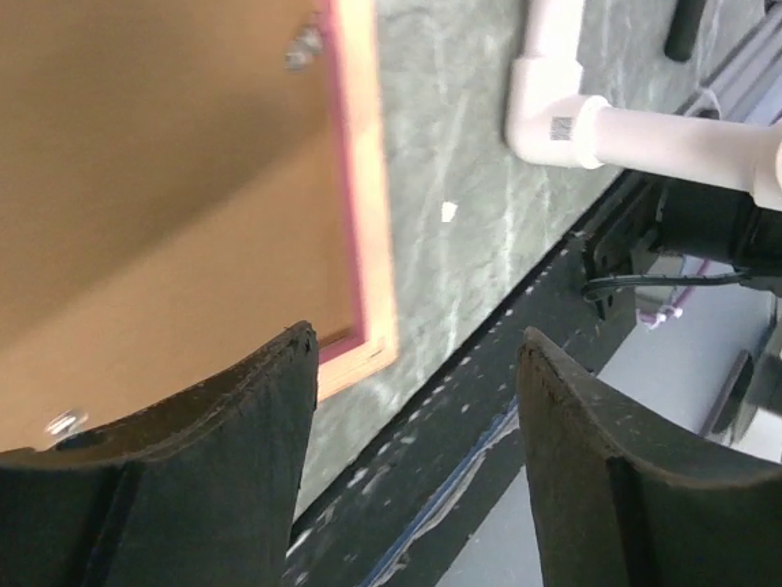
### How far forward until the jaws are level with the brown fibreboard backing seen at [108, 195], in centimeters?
3.7

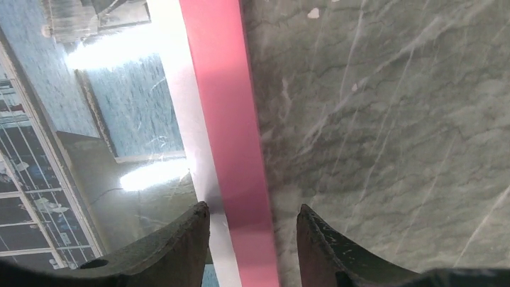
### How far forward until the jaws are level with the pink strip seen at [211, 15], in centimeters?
2.9

